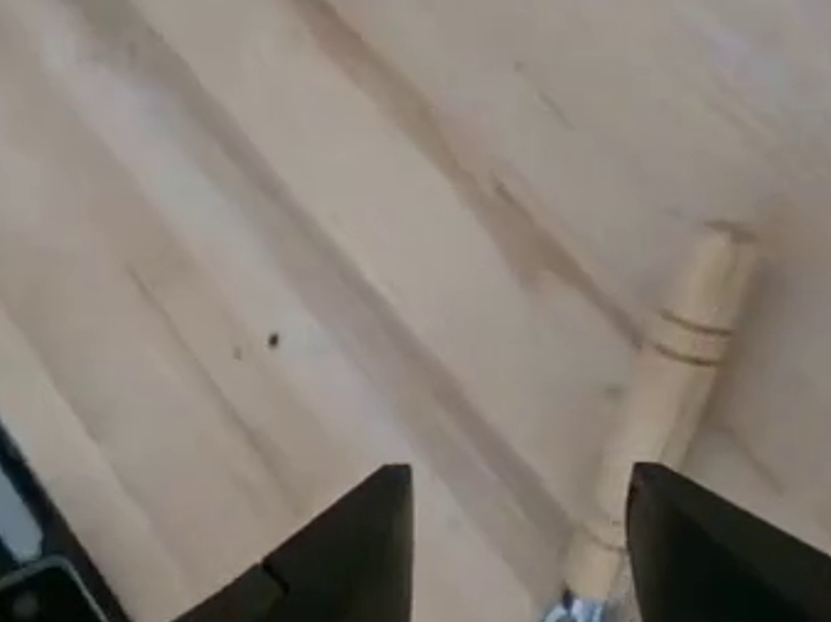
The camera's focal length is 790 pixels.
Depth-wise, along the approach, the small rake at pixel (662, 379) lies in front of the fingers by 7.3 centimeters.
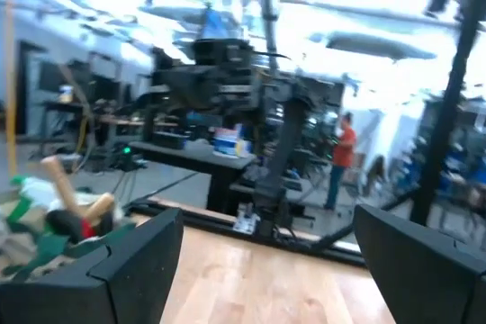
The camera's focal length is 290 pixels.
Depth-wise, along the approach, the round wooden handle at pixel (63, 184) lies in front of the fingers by 23.4 centimeters.
